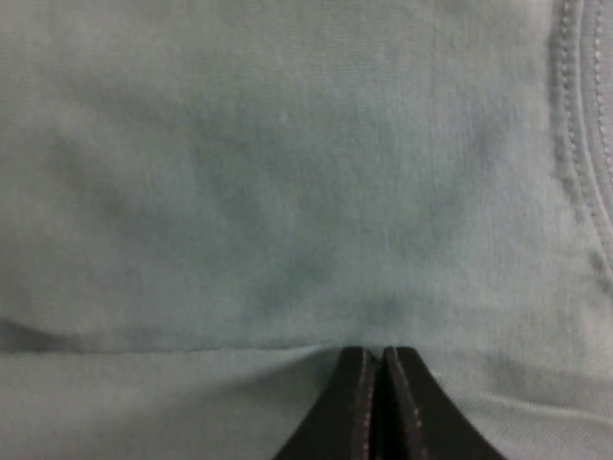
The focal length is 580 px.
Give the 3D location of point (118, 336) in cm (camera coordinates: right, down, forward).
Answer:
(-3.7, 2.1, 12.0)

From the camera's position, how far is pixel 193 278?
11.8 centimetres

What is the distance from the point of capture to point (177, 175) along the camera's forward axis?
11.3 cm

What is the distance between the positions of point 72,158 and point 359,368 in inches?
2.57

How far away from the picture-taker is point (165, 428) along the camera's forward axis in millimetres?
123

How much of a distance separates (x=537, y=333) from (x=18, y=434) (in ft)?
0.361

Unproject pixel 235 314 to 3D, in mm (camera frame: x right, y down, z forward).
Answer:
(-14, 17, 120)

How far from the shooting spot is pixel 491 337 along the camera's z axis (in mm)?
123

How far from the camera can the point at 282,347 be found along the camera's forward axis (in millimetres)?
122

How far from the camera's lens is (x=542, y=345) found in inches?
4.88

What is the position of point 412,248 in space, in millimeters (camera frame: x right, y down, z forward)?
(22, 4, 118)

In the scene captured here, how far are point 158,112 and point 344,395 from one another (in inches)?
2.42

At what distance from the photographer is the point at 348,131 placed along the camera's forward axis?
0.369 feet

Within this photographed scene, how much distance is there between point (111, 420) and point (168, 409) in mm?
11

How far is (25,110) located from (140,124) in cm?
2.0

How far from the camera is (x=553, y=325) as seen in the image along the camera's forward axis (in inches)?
4.84

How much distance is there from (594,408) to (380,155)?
77 millimetres

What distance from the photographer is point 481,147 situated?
113 millimetres
